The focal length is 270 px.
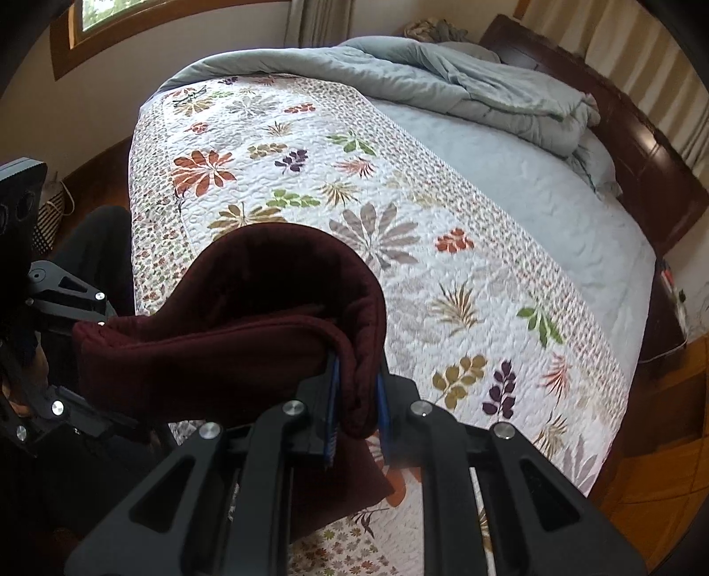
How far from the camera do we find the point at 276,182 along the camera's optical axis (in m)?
0.493

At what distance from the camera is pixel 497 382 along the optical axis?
1.127ft

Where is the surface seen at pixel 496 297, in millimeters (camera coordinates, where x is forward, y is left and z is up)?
(422, -238, -12)

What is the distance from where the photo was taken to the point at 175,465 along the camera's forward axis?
0.043m

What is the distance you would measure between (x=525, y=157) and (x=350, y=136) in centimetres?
65.3

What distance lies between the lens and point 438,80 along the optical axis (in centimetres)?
76.0

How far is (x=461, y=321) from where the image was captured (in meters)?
0.388

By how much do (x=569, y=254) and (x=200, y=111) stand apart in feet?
3.593

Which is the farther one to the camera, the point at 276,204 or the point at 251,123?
the point at 251,123

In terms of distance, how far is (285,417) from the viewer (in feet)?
0.210

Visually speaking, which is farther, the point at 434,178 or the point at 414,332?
the point at 434,178

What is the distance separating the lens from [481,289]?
0.426 meters

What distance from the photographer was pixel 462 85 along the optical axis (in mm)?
752

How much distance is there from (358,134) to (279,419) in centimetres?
72.7

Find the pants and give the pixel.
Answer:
[248,310]

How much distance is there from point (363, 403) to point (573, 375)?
0.492 m

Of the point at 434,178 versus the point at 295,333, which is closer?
the point at 295,333

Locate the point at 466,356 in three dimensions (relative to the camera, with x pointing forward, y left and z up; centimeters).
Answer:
(36.1, -15.8, -9.3)
